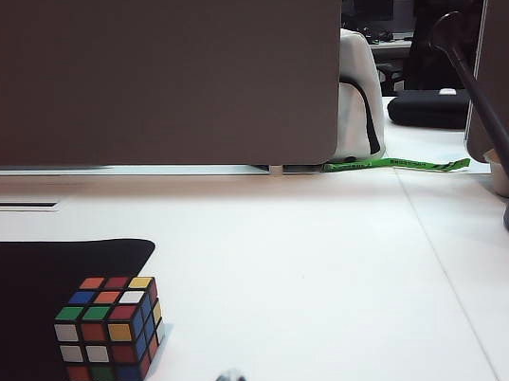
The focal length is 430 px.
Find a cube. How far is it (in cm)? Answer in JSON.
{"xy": [109, 328], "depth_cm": 30.2}
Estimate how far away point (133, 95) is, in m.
0.695
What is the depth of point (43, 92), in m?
0.705
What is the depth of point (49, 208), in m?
0.638
